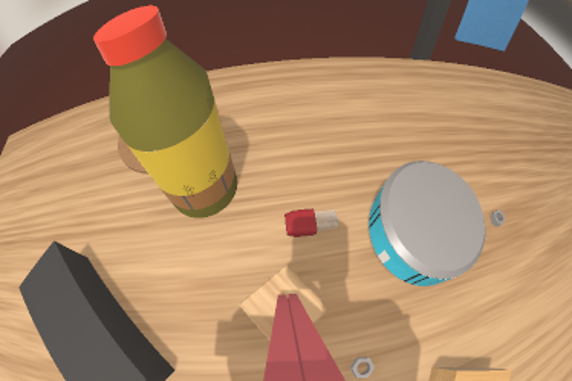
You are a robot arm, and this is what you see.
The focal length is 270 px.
What vertical jog, in the gripper frame, puts the fingertips in line with the nut @ (497, 218)? (Unit: cm) up 2.3
how far do my fingers have to go to hit the block @ (91, 335), each way
(Unit: cm) left 11.2 / down 3.1 / back 1.0
What direction, left or right, puts the gripper in line with the bottle? left
In gripper-forward terms, how far away is the cube @ (268, 294) from the tips? (Unit: cm) Number only. 1.1
What's the distance from the claw tips to the plug? (Unit: cm) Number only. 6.5
Looking at the wrist camera feed, what's the up/down separation between the nut @ (367, 371) and the gripper's pointing line? (Unit: cm) down 6.0
L/R offset to the can from the tips? (Unit: cm) right 9.0
